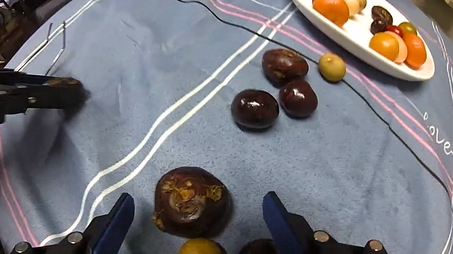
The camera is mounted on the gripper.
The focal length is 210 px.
**Question:** Measuring x from the photo's centre, increasing to the right, is the white plate at (354, 35)'s horizontal error negative or positive?
(a) positive
(b) negative
**Answer:** (a) positive

**Question:** Wedging a spacer between the large brown fruit at (281, 64) and the small dark fruit at (191, 200), should it be placed just left or right of the large brown fruit at (281, 64) in the image?
(a) left
(b) right
**Answer:** (a) left

**Question:** Sweeping a sheet leftward across the whole view, which ends up covered first: the small dark fruit at (191, 200) or the large brown fruit at (281, 64)?
(a) the large brown fruit
(b) the small dark fruit
**Answer:** (a) the large brown fruit

